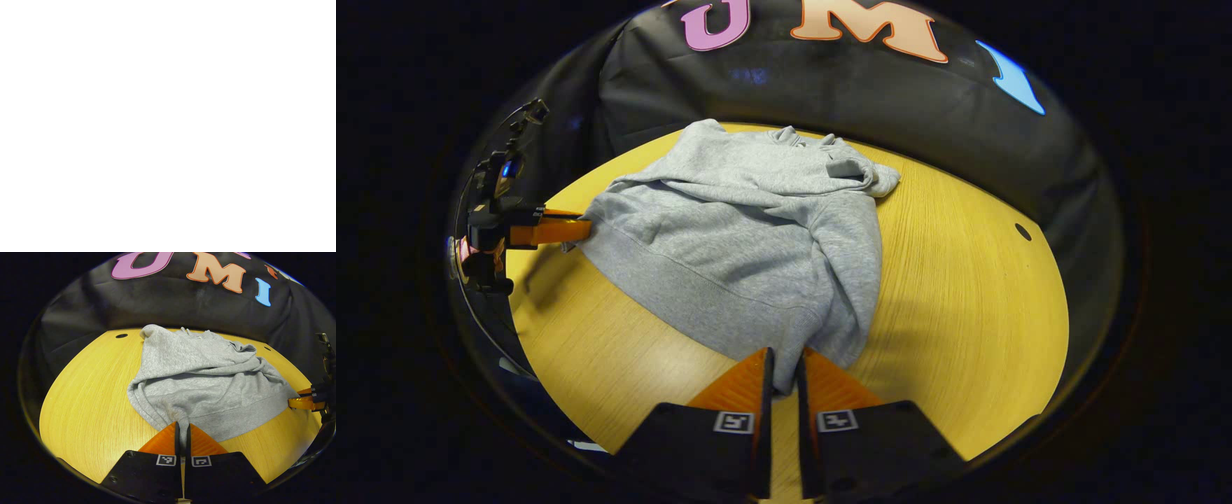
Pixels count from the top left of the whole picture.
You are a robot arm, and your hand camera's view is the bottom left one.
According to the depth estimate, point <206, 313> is 44.8 centimetres from the camera.
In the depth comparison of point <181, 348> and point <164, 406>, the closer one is point <164, 406>.
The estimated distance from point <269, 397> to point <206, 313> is 50.7 centimetres.
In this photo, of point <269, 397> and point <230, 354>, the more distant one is point <230, 354>.
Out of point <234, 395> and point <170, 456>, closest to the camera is point <170, 456>.
